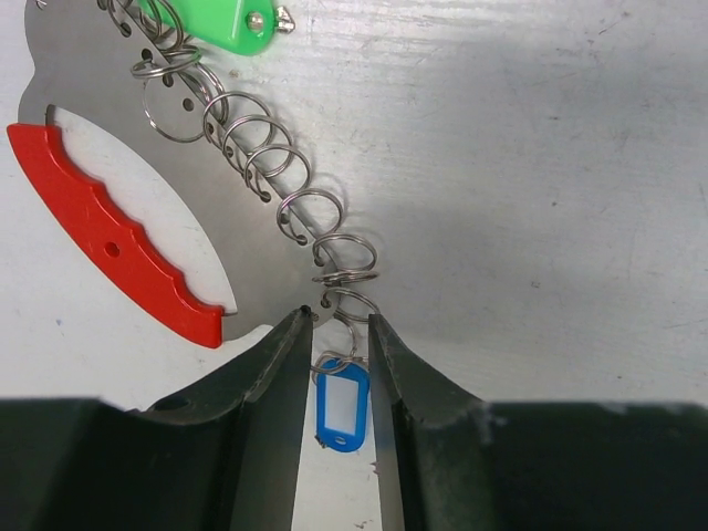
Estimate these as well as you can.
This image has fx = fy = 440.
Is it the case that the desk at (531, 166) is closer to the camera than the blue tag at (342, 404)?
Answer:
Yes
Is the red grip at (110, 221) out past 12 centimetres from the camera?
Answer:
Yes
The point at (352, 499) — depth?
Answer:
21.4 centimetres
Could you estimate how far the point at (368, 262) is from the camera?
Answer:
16.0 centimetres
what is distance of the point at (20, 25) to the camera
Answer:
15.3 centimetres
